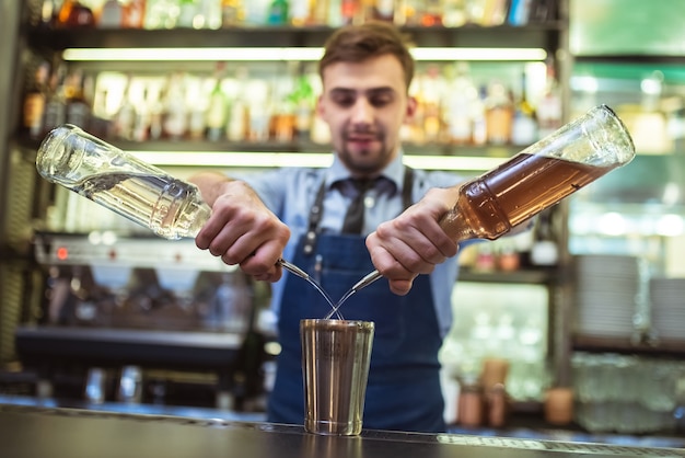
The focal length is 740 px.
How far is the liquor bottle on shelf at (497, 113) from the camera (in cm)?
264.5
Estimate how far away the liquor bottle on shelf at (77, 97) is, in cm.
296.3
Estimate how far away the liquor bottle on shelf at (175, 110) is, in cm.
284.2
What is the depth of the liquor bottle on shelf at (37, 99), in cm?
289.3
